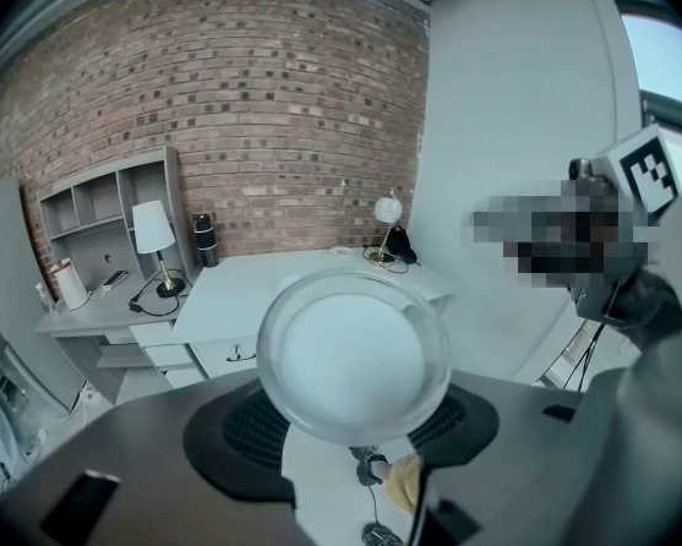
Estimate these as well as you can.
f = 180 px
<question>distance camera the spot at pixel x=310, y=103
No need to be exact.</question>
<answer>0.72 m</answer>
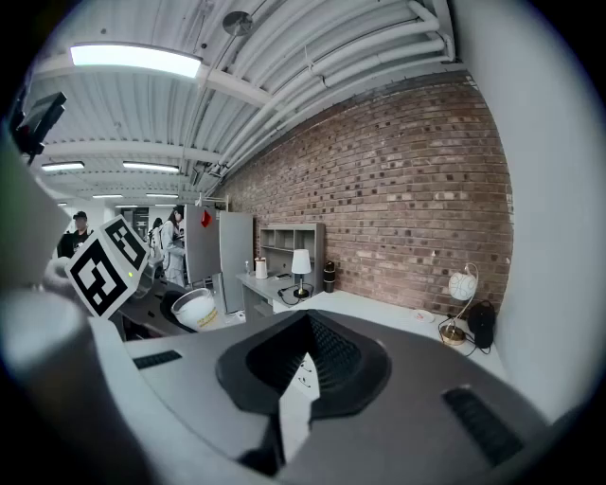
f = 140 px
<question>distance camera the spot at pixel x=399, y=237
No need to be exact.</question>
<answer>0.86 m</answer>
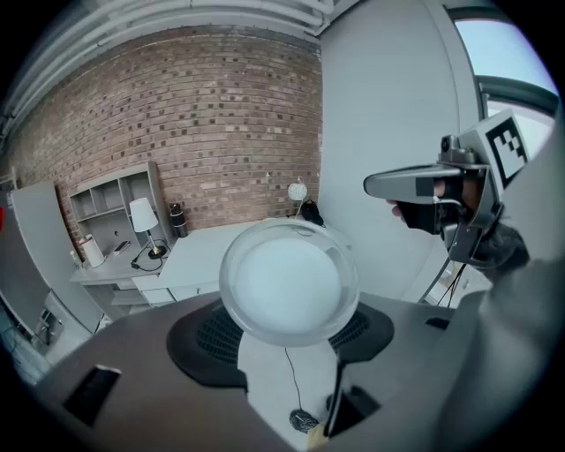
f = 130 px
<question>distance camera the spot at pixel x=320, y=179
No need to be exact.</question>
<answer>1.24 m</answer>
